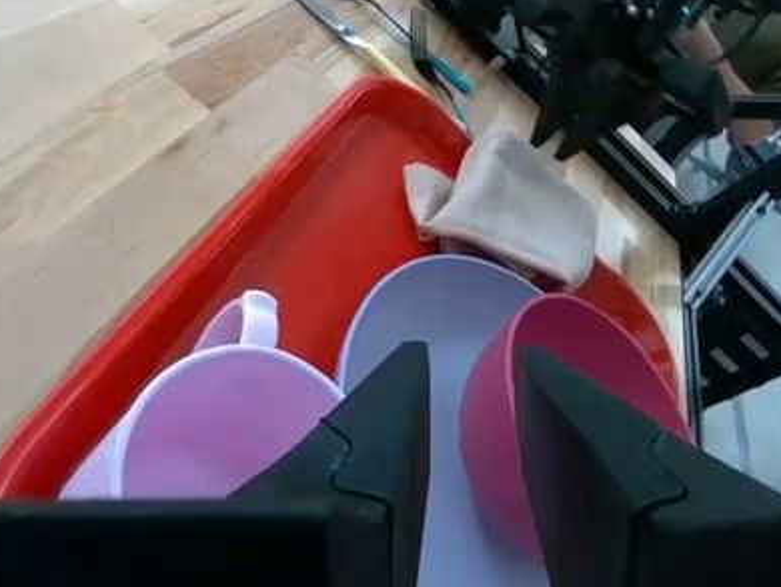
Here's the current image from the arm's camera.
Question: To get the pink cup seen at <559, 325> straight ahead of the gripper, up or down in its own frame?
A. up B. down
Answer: B. down

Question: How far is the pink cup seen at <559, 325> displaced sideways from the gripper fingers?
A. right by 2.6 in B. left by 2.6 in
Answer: A. right by 2.6 in

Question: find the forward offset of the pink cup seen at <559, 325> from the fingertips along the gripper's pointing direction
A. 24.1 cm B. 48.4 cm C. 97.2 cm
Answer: A. 24.1 cm

